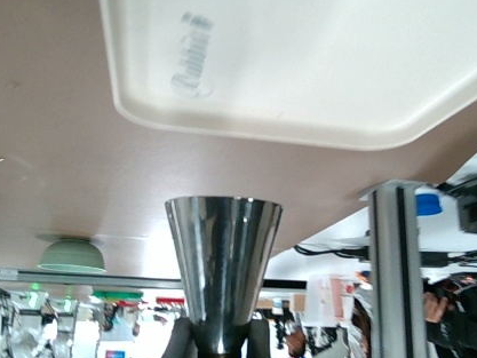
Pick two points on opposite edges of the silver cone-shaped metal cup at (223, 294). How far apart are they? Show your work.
Real size ≈ 5.0 cm
Endpoints: (223, 197), (223, 353)
Apparent size = 353 − 197 = 156 px
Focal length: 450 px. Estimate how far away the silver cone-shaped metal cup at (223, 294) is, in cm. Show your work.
Distance from the camera = focal length × real size ÷ apparent size = 450 × 5.0 ÷ 156 = 14.4 cm
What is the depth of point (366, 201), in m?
0.56
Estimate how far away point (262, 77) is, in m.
0.28
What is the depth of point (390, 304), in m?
0.43
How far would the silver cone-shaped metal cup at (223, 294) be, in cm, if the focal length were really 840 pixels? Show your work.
Distance from the camera = focal length × real size ÷ apparent size = 840 × 5.0 ÷ 156 = 26.9 cm
